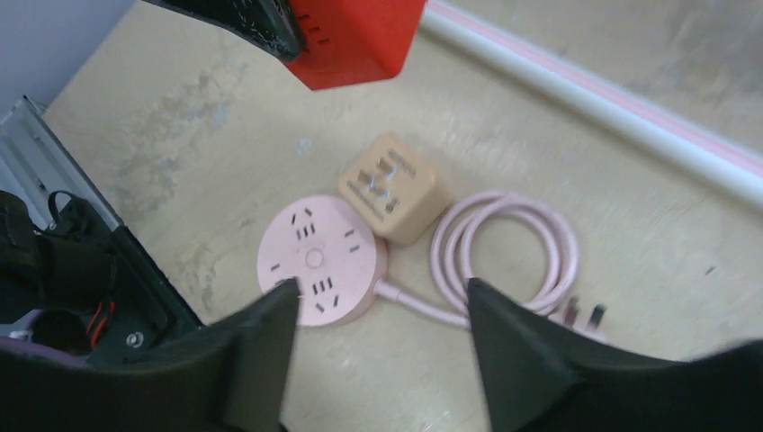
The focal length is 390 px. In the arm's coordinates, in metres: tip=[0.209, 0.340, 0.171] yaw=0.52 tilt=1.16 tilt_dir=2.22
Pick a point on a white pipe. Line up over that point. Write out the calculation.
White pipe: pixel (666, 134)
Spot straight below the gripper: (444, 320)
Offset right in the picture ≈ 0.155 m
Offset up in the picture ≈ 0.112 m
Picture right, in the arm's axes = (cos(yaw), sin(yaw)) = (cos(0.52), sin(0.52)) = (0.868, 0.497)
Picture up, in the arm's axes = (-sin(yaw), cos(yaw)) = (-0.497, 0.868)
Move = offset right × picture right + offset up × picture up = 0.155 × (0.868, 0.497) + 0.112 × (-0.497, 0.868) = (0.079, 0.174) m
New position = tip + move = (0.209, 0.340) + (0.079, 0.174) = (0.288, 0.514) m
Length of the move = √(0.079² + 0.174²) = 0.191 m
Lined up before moving (within 0.02 m)? 0.191 ≥ 0.02, so no
